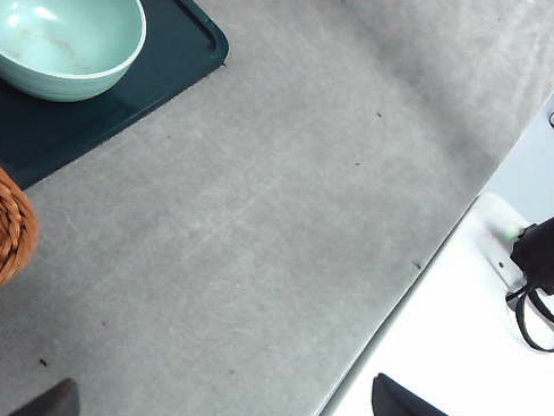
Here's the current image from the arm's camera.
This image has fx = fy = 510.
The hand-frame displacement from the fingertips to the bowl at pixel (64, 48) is 12.7 cm to the left, 9.0 cm up and 32.7 cm forward.
